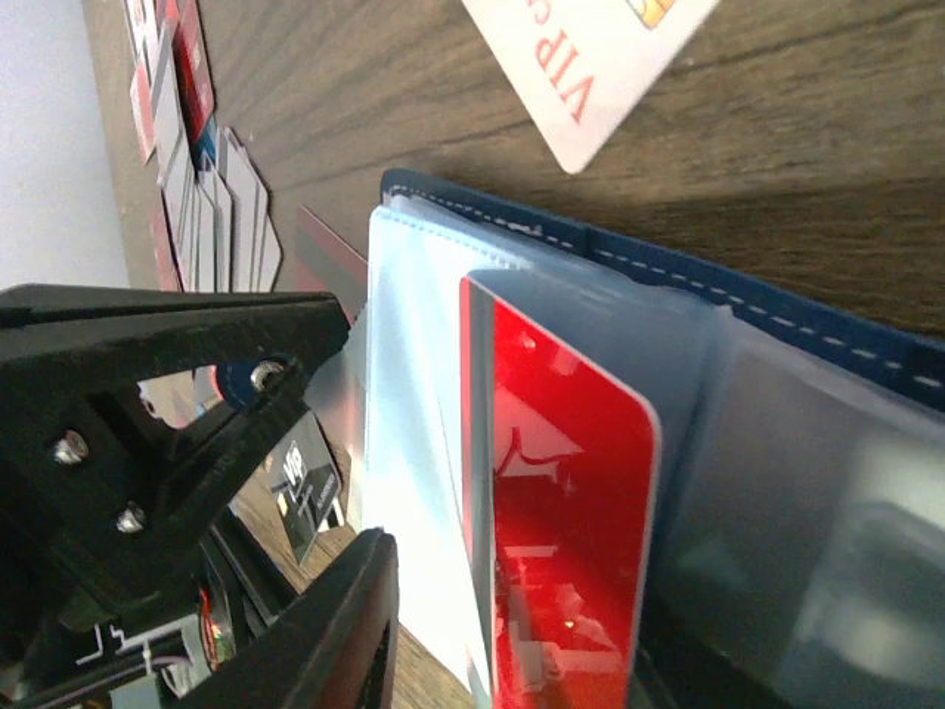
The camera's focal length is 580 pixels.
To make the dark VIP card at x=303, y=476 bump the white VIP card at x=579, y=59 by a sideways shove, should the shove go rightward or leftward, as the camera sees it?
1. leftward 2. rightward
2
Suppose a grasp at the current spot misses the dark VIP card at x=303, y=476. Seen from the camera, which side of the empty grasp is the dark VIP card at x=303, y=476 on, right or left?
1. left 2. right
1
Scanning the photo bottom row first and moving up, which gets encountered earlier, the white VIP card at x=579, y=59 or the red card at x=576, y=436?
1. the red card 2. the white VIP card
1
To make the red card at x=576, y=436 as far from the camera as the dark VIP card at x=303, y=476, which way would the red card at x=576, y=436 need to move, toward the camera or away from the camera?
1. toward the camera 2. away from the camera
2
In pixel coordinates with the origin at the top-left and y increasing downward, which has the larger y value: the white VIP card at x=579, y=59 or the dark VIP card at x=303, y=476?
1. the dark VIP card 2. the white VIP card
1
